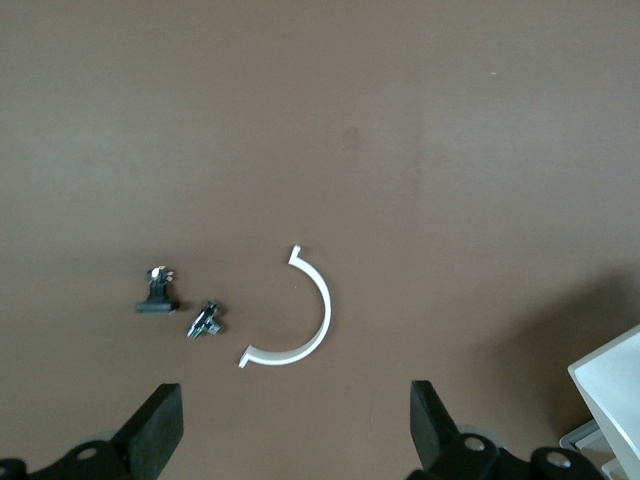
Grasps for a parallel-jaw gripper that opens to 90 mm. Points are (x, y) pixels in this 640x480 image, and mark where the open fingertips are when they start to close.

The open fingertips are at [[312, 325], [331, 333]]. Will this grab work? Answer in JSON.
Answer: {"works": true}

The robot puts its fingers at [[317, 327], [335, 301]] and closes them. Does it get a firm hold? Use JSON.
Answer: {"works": false, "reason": "finger_hits_object"}

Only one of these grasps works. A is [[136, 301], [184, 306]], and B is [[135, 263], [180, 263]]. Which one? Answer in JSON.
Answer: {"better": "A", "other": "slips"}

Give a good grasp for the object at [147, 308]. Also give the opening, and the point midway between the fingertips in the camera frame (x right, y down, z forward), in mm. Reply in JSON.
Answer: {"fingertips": [[132, 300], [186, 298]], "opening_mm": 77, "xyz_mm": [-234, 79, 553]}

